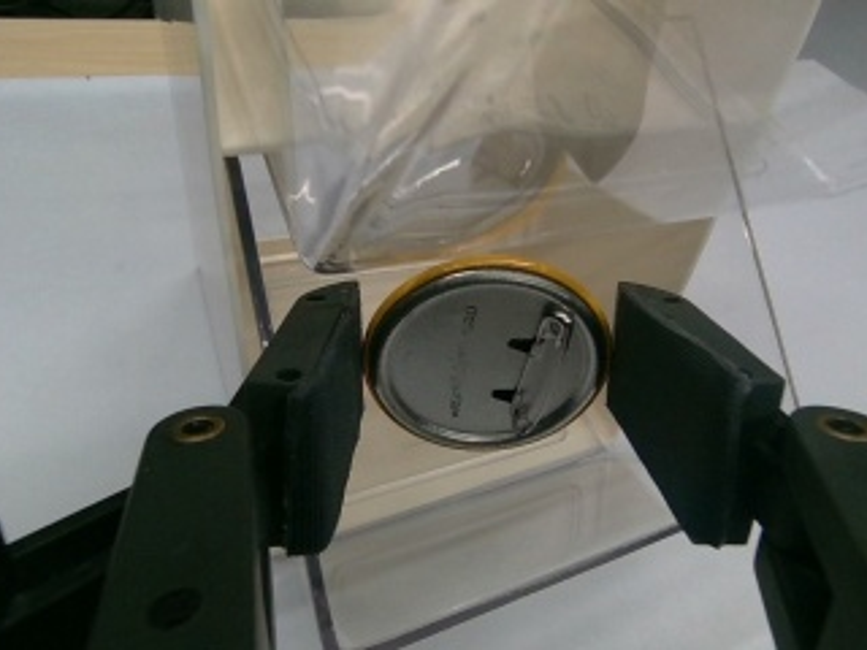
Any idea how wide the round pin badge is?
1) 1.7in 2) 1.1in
1) 1.7in
